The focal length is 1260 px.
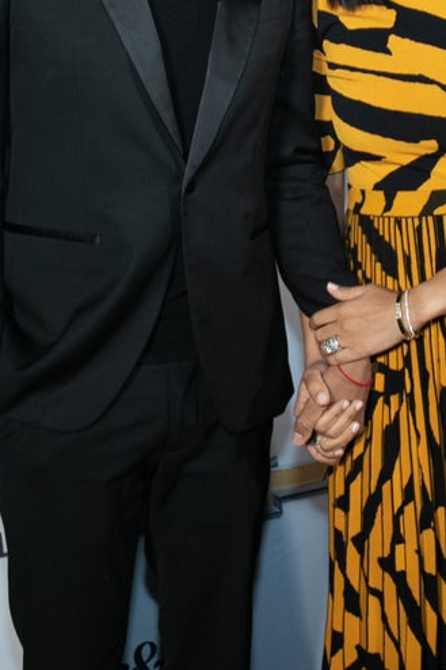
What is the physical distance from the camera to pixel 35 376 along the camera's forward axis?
5.74 ft

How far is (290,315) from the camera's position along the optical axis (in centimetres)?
244

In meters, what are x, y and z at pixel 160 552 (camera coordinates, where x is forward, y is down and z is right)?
(1.98, 0.33, -0.09)

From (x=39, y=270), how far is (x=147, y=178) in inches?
7.6

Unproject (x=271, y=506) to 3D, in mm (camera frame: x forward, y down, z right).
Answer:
(2484, 331, 96)

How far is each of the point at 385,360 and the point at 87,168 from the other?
1.84 feet

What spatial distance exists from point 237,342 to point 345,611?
463mm

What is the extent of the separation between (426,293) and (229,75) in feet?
1.43

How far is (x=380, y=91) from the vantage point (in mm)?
1868

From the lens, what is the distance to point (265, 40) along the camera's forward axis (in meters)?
1.71

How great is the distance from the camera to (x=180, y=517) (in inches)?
76.1

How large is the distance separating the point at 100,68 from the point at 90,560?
2.32 ft

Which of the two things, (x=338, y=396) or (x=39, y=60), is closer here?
(x=39, y=60)

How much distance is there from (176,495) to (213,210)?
46cm

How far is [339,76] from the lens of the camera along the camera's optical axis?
6.24 feet

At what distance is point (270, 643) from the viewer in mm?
2567

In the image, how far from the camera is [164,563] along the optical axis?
198 centimetres

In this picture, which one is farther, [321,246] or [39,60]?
[321,246]

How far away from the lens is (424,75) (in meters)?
1.83

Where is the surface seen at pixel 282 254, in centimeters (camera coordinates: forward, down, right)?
(197, -13, 9)
